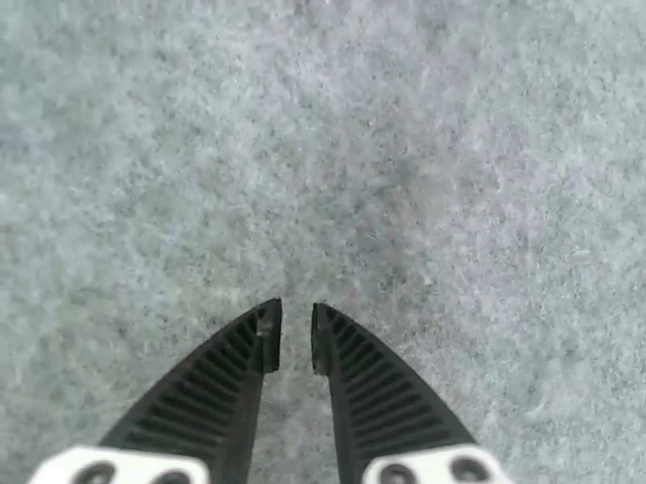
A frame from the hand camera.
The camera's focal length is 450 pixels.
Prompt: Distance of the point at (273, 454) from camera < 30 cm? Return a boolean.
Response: True

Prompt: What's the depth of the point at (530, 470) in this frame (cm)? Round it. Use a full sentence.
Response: The point at (530, 470) lies at roughly 19 cm from the camera.

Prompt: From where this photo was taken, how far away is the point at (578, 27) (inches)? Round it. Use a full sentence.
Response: Looking through the camera, the point at (578, 27) is about 8 in away.

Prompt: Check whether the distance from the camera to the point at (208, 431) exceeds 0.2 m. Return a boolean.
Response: False

